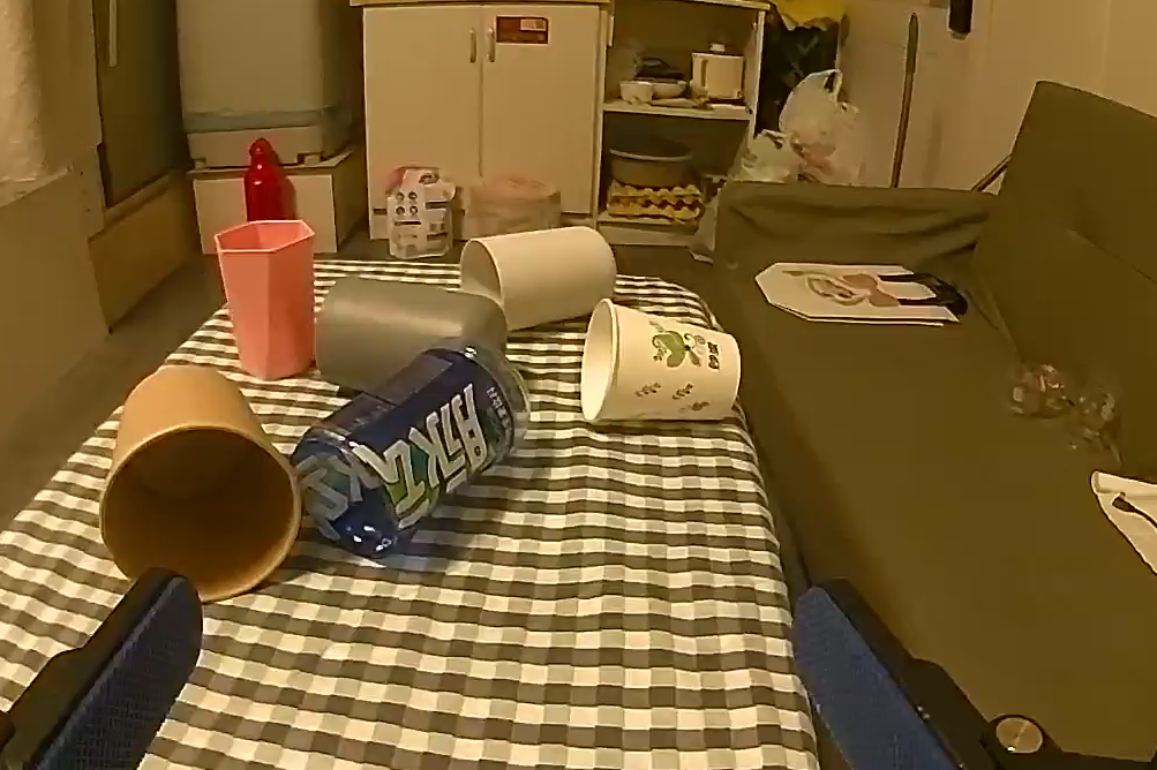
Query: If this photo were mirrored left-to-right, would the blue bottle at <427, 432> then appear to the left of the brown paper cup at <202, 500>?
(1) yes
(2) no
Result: 1
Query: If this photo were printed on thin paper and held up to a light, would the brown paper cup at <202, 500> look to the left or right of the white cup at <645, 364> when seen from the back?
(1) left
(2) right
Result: 2
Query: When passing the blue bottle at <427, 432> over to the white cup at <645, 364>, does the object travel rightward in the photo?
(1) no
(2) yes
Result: 2
